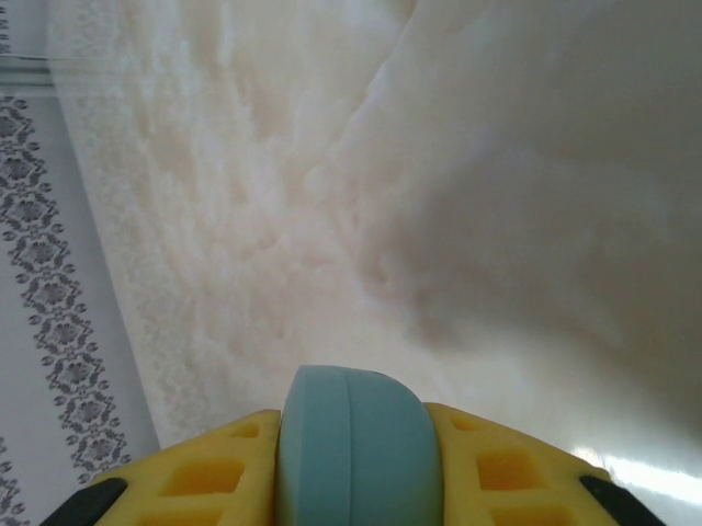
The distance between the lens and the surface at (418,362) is 0.137 m.
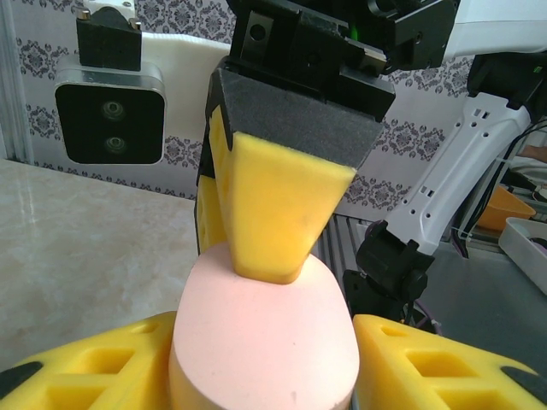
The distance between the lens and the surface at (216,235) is 0.126 m.
